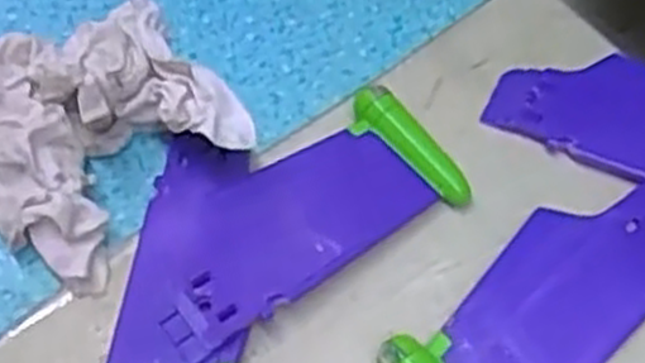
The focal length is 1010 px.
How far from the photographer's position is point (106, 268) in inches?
10.88

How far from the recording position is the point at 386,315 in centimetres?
26.7

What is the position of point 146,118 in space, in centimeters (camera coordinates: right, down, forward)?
(-5.0, -1.8, 28.5)

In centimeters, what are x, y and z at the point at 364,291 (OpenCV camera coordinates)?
(1.1, 2.9, 27.0)

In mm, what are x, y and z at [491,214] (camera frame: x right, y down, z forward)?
(47, 9, 281)

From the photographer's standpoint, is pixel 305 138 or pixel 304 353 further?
pixel 305 138

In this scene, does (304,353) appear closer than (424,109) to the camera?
Yes

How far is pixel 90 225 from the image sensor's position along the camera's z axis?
0.892 feet

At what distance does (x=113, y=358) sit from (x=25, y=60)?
0.287 feet

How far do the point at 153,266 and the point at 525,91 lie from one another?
0.391 ft

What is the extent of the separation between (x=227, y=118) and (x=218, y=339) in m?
0.058

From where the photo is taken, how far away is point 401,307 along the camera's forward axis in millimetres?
268

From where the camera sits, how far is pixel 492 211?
0.925ft

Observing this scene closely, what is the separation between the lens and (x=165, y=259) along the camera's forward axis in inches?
10.68

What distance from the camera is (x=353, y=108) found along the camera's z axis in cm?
29.6

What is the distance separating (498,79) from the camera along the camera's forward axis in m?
0.303

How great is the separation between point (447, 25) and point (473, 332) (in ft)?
0.351

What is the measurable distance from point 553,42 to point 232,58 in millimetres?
100

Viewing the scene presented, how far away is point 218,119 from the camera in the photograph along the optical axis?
0.877ft

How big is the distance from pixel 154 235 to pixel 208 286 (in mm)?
28
